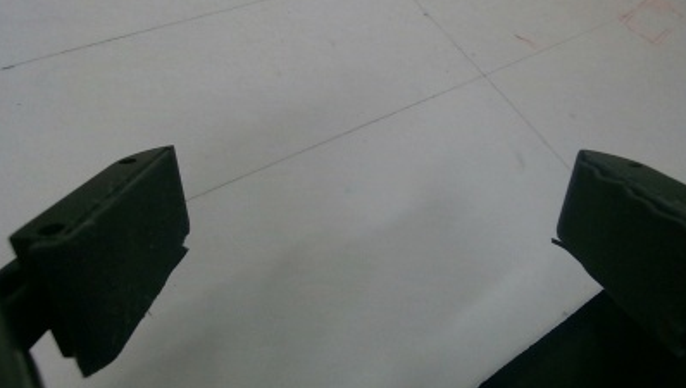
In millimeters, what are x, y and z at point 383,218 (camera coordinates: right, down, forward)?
(16, 10, 149)

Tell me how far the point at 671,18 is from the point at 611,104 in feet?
0.341

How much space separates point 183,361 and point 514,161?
0.506 ft

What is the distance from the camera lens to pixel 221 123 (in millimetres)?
161

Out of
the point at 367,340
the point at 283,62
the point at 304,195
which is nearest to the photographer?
the point at 367,340

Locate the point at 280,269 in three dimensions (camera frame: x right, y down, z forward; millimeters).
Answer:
(-23, 27, 136)

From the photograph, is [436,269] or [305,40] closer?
[436,269]

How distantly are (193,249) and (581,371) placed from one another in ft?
0.451

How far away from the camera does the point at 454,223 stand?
15.1cm

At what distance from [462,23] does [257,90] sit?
4.86 inches

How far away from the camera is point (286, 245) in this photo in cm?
14.0

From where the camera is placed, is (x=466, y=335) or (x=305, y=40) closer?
(x=466, y=335)

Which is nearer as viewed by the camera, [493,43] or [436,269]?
[436,269]

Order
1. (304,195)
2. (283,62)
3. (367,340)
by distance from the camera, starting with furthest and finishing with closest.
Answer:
1. (283,62)
2. (304,195)
3. (367,340)

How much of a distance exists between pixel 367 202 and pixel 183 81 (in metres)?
0.099

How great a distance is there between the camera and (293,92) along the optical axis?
6.82 inches

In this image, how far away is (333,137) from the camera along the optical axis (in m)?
0.164

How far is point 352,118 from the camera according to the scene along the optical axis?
17.0 cm

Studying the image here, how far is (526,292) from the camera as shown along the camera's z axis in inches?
5.57

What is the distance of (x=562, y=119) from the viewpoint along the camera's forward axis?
184mm

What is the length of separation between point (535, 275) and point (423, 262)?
1.79 inches

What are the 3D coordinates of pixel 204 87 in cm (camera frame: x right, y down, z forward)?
(-6.2, -4.8, 16.8)

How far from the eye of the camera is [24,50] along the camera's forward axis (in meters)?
0.165
